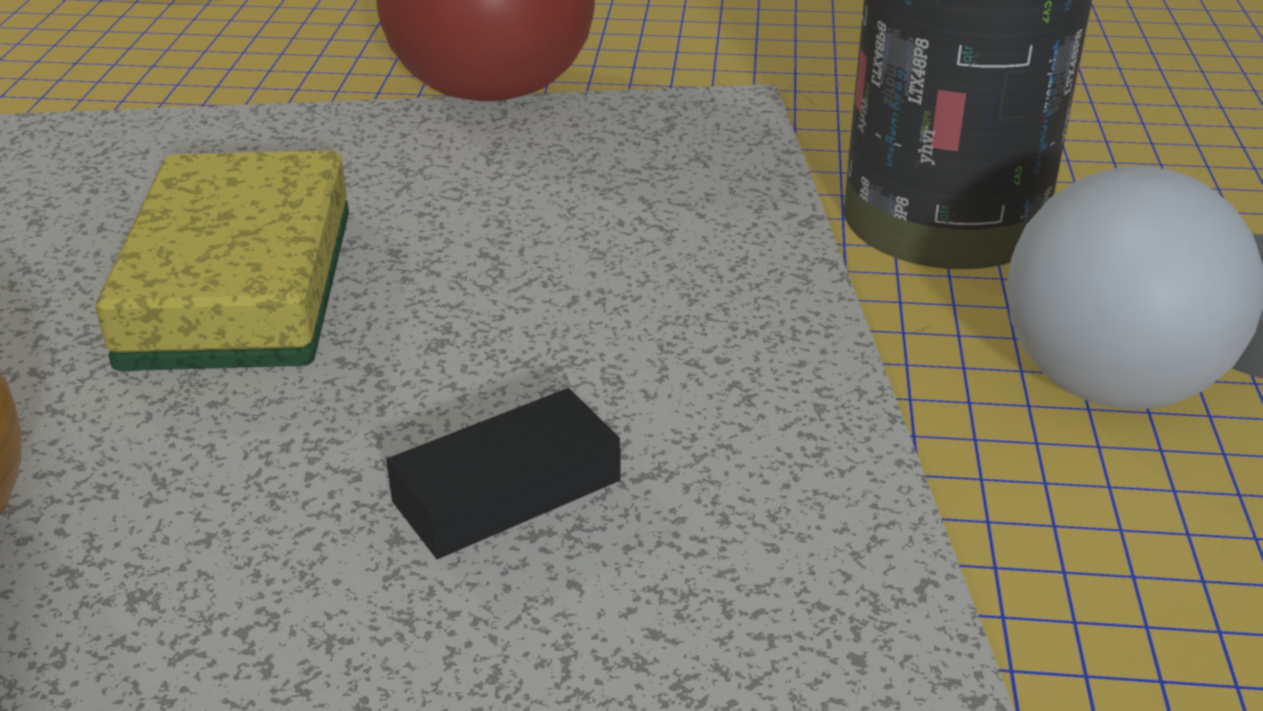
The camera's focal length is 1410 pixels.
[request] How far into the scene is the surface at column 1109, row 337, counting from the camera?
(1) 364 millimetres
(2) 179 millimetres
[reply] (1)
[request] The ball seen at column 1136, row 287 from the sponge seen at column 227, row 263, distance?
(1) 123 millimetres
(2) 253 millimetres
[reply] (2)
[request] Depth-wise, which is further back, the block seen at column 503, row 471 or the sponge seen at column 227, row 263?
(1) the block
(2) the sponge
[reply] (2)
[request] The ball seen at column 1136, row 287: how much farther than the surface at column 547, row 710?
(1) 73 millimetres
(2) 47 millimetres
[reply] (2)
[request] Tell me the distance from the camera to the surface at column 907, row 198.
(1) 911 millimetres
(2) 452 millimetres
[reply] (2)
